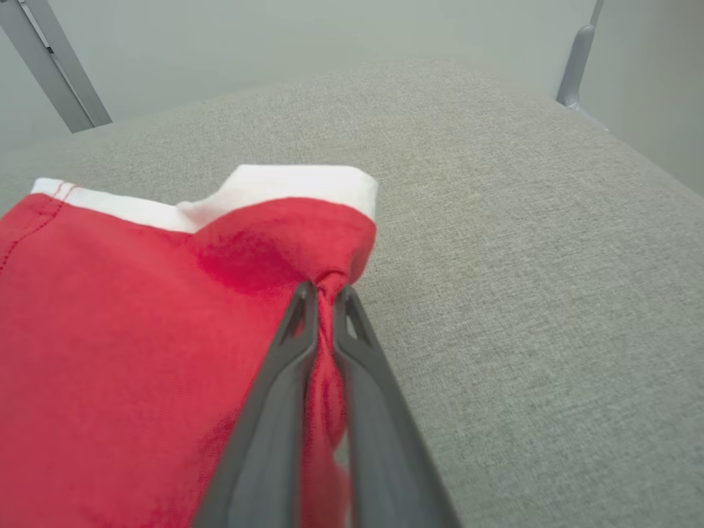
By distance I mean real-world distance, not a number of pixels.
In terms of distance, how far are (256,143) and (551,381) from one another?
0.236 m

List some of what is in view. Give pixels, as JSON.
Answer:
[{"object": "garment", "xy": [85, 330]}]

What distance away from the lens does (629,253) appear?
18.5 centimetres

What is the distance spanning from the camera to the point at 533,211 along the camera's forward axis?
0.680ft

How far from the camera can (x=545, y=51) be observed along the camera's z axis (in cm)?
77.9

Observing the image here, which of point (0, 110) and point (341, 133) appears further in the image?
point (0, 110)

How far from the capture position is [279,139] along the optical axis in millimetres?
272

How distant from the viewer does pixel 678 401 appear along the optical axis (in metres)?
0.138

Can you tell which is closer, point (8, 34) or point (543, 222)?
point (543, 222)

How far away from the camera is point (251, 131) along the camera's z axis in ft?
0.931

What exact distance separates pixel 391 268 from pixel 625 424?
0.106 meters

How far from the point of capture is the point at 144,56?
54.4 centimetres

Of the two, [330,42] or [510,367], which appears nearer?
[510,367]

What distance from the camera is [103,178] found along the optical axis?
24.8cm

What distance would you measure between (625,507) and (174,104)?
0.726 m

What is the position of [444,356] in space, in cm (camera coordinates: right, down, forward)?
(3.7, 3.8, 15.3)

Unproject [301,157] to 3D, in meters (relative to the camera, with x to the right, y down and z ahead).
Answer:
(-0.036, -0.075, 0.252)

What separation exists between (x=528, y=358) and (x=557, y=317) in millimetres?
26
